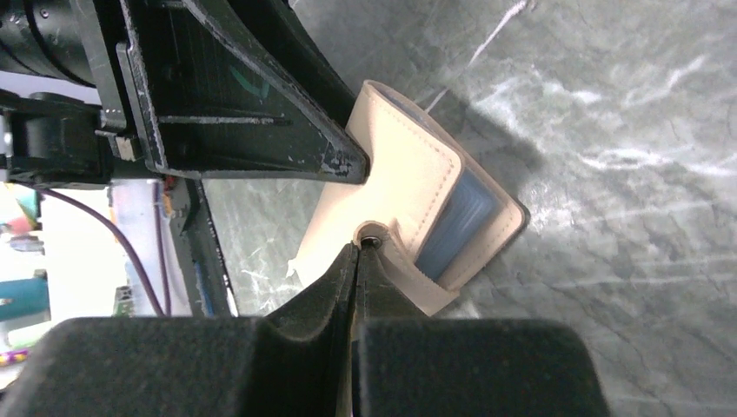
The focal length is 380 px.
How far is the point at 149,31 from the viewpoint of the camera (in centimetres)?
13.1

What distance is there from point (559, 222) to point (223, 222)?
0.307 m

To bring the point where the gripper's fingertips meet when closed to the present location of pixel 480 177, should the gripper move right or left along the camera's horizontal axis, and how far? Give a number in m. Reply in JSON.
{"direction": "right", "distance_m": 0.044}

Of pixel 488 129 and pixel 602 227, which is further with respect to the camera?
pixel 488 129

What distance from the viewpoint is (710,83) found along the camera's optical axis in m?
0.094

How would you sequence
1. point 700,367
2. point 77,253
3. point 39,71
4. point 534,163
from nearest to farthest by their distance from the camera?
point 700,367, point 534,163, point 39,71, point 77,253

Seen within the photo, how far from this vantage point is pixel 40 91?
36.4 centimetres

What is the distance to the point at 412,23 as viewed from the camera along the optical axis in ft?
0.541

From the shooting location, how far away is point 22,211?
242.0 cm

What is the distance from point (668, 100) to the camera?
100mm

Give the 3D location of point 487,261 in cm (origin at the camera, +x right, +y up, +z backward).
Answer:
(4.2, -2.0, -14.2)

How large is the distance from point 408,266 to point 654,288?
0.245 ft

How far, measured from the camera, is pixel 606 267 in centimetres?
11.4

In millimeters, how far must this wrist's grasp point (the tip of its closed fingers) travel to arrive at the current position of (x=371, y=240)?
7

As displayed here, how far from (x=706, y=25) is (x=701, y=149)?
0.101 ft

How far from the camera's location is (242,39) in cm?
13.2

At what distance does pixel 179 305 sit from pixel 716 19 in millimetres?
542

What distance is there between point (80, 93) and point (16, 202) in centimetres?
282.1

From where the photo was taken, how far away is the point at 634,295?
0.109 meters

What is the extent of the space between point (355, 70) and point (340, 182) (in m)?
0.072

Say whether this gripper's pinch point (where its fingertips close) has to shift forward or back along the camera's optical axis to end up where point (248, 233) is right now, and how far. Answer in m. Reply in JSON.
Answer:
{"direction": "forward", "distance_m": 0.164}

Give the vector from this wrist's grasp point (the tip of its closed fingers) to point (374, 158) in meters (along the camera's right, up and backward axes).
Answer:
(0.005, 0.038, -0.003)

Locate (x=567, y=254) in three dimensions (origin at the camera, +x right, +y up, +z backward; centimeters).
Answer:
(6.3, -1.5, -12.2)

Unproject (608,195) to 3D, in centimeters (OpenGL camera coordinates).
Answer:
(7.0, 0.4, -11.2)

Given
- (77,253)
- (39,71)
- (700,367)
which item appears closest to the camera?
(700,367)

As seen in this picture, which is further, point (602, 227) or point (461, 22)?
point (461, 22)

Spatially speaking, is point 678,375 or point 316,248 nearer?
point 678,375
